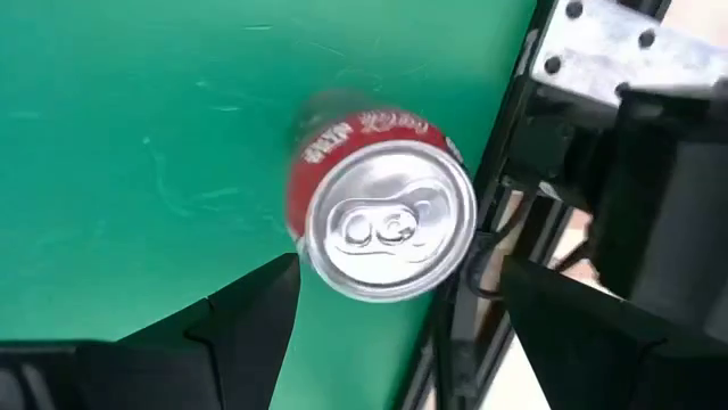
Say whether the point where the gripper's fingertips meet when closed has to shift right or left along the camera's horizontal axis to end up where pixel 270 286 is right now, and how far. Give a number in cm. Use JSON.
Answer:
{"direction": "left", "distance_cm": 3.2}

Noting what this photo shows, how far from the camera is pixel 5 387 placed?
35mm

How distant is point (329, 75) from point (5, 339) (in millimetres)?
254

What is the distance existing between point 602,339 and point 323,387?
0.264 meters

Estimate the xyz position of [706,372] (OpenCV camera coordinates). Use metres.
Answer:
(0.046, 0.022, 0.049)

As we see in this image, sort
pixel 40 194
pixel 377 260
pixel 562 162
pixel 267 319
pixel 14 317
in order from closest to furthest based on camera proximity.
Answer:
pixel 267 319, pixel 377 260, pixel 562 162, pixel 40 194, pixel 14 317

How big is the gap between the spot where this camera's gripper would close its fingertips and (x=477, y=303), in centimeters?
17.2

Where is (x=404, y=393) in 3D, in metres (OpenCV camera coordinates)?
(0.030, 0.150, 0.297)

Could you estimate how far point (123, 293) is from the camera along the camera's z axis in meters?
0.233

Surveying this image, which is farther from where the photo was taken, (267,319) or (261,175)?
(261,175)

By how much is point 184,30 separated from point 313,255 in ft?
0.525

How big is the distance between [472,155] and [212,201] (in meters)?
0.168

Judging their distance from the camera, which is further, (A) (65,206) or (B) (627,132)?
(A) (65,206)

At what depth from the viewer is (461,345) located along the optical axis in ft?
0.881

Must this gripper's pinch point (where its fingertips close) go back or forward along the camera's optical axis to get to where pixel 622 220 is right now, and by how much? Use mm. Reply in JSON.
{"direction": "forward", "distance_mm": 22}

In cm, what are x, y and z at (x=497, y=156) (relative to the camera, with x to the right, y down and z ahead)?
(7.9, -3.1, 22.3)

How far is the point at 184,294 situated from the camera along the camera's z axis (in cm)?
24.1

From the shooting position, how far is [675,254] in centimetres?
11.5

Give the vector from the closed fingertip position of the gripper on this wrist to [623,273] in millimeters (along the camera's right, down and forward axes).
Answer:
(82, 6, 23)

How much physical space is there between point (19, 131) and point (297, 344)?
208 millimetres

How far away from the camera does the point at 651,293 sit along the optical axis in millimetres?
122

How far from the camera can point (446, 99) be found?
0.752 feet

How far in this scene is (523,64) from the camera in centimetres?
21.7

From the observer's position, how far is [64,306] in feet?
0.750

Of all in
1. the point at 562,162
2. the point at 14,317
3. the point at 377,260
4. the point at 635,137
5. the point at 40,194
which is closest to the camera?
the point at 377,260

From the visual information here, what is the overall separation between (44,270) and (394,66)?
0.789ft

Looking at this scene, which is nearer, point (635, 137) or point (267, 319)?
point (267, 319)
